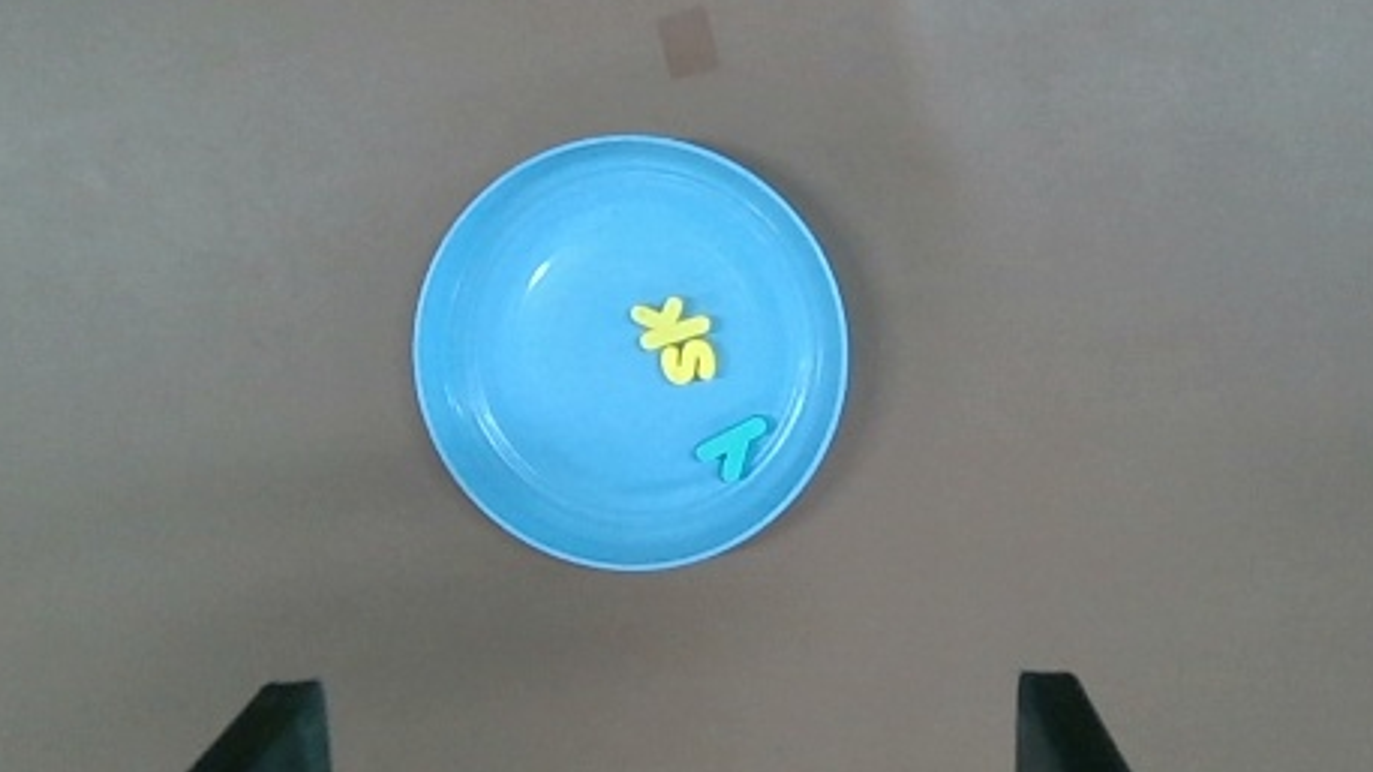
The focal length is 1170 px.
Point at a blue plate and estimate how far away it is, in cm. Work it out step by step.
Pixel: (506, 398)
Edge pixels: (630, 136), (630, 572)
Size in the image = 572 - 136 = 436 px
Physical size ~ 19.9 cm
Distance from the camera = focal length * physical size / size in the image = 1170 * 19.9 / 436 = 53.4 cm
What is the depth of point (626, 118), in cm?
54.7
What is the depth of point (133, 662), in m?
0.576
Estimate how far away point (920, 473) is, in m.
0.544
